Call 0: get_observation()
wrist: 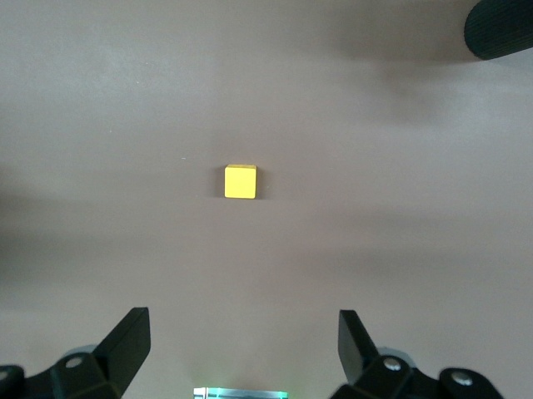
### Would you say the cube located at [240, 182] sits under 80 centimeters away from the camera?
yep

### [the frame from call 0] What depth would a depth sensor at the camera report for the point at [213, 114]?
I'd say 54.6 centimeters.

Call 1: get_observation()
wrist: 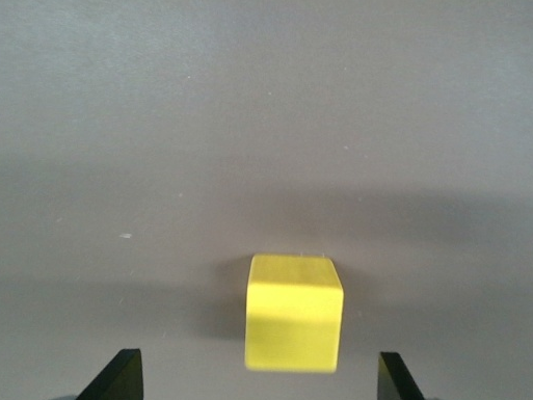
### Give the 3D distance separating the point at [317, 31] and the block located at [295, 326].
I get 16.0 centimeters.

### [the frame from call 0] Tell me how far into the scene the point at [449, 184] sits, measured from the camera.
It's roughly 57.9 centimeters from the lens.

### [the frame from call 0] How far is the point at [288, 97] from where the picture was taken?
Roughly 54.2 centimeters from the viewpoint.

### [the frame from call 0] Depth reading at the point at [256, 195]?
I'd estimate 57.8 centimeters.

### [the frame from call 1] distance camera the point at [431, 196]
That's 24.0 centimeters.

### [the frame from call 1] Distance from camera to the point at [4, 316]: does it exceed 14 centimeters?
yep

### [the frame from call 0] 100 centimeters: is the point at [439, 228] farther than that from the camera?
nope

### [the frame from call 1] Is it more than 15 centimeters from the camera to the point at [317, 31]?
yep

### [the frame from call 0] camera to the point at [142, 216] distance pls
Estimated at 58.3 centimeters.

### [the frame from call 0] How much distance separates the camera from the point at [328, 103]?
Maybe 54.5 centimeters.

